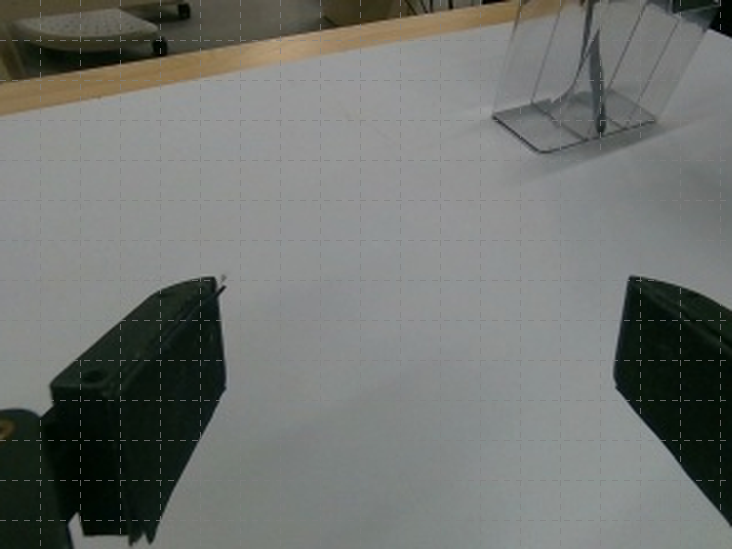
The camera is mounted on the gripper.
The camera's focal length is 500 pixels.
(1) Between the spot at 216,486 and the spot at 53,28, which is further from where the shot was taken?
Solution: spot at 53,28
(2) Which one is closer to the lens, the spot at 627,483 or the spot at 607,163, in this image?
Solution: spot at 627,483
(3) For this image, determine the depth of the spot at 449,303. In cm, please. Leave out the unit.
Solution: 24.4
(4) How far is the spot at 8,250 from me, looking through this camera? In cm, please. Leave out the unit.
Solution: 25.0
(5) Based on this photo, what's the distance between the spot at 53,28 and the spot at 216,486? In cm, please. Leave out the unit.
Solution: 186.3
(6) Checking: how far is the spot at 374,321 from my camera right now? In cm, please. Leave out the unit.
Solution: 23.4
